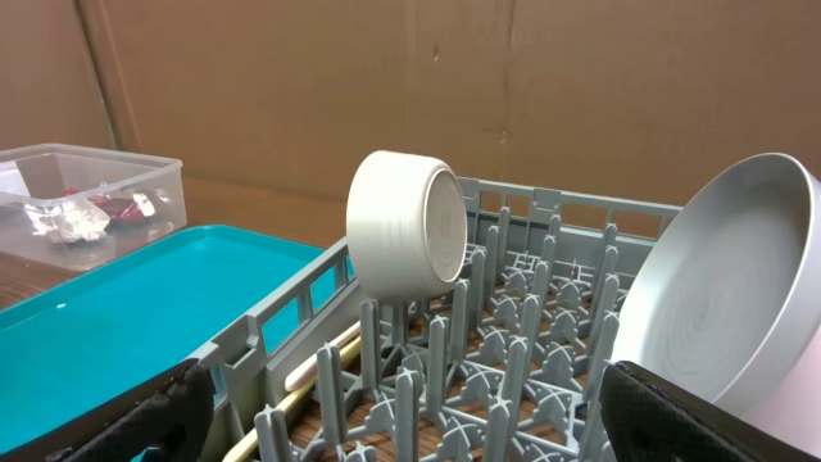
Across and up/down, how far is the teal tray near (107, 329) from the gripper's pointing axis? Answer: It's 29.4 centimetres left and 18.5 centimetres down in the gripper's frame.
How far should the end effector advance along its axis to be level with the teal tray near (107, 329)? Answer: 25.2 centimetres in the pointing direction.
